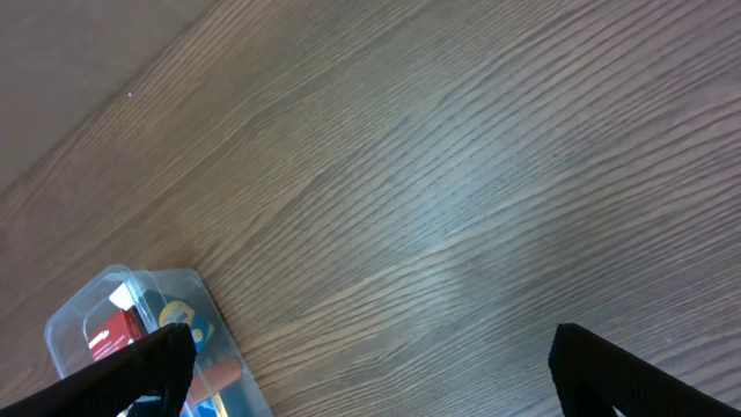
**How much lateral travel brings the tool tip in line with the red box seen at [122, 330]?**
About 256 mm left.

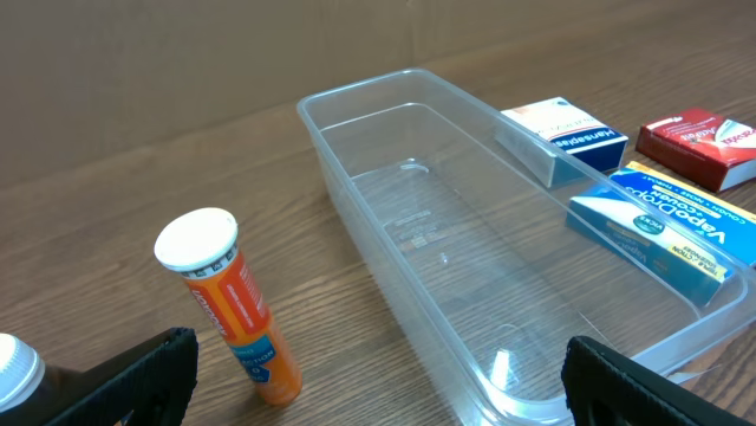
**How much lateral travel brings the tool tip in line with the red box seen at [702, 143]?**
About 294 mm right.

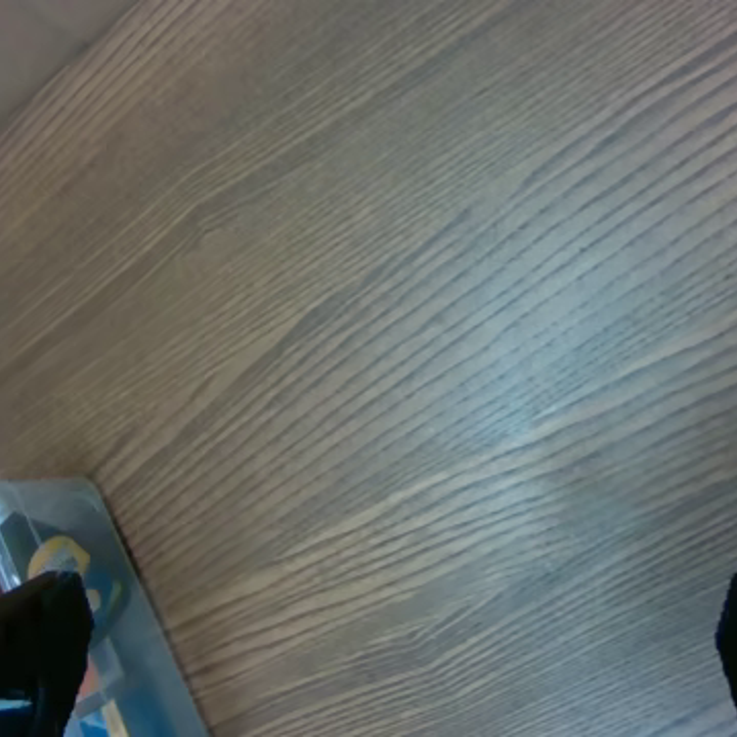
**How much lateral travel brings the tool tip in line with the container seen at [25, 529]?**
About 217 mm left.

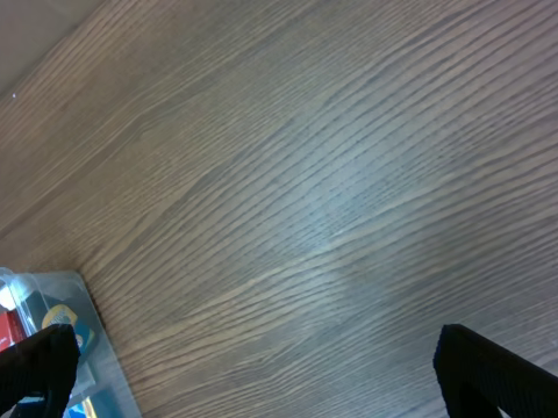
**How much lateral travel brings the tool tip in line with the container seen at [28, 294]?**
About 225 mm left.

